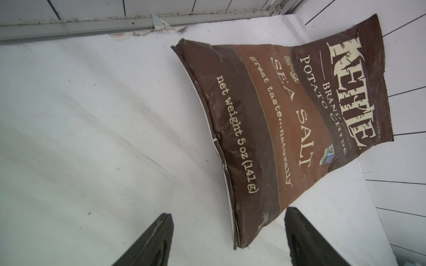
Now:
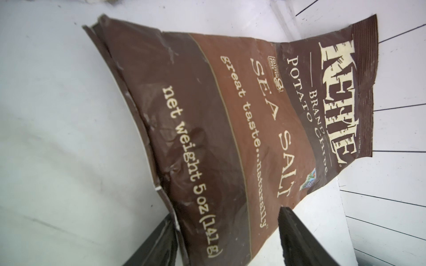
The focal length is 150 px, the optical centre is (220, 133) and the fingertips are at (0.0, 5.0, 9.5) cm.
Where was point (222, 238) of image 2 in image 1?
[258, 179]
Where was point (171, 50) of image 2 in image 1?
[220, 54]
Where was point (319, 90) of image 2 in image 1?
[331, 82]
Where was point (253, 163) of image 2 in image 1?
[277, 128]
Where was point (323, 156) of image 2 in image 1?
[341, 137]
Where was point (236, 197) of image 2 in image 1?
[266, 151]
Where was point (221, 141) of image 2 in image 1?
[254, 110]
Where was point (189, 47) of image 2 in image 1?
[230, 52]
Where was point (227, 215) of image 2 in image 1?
[260, 162]
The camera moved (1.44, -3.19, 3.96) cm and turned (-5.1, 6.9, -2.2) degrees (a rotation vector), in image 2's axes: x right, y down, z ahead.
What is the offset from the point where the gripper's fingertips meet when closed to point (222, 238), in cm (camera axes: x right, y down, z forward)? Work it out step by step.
Match in image 1: (258, 179)
Lens distortion: small
Corrected for the turn = (258, 179) rotated by (5.1, -6.9, 2.2) degrees = (237, 165)
Disparity in y = 165 - 238 = -73 px
Pixels from centre = 165 - 133 = 32 px
Depth = (focal length × move down - pixels from centre × move ahead) / disparity = (150 × (-3.19) - 32 × 3.96) / (-73) = (-478.5 - 126.72) / (-73) = -605.22 / (-73) = 8.3 cm
Right of the camera ≈ 0.1 cm
Down from the camera ≈ 5.4 cm
From the fingertips = (right, down, depth) - fingertips = (0.1, 5.4, 8.3) - (0.0, 5.0, 9.5) = (0.1, 0.4, -1.2) cm
Would the fingertips close on that exact spot? yes
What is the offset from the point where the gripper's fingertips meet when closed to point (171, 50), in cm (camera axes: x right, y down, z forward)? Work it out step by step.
Match in image 1: (220, 54)
Lens distortion: small
Corrected for the turn = (220, 54) rotated by (5.1, -6.9, 2.2) degrees = (205, 35)
Disparity in x = 205 - 171 = 34 px
Pixels from centre = 205 - 220 = -15 px
Depth = (focal length × move right - pixels from centre × move ahead) / disparity = (150 × 1.44 - (-15) × 3.96) / 34 = (216 - (-59.4)) / 34 = 275.4 / 34 = 8.1 cm
Right of the camera ≈ -2.7 cm
Down from the camera ≈ -4.2 cm
From the fingertips = (right, down, depth) - fingertips = (-2.7, -4.2, 8.1) - (0.0, 5.0, 9.5) = (-2.7, -9.2, -1.4) cm
Would the fingertips close on that exact spot? no
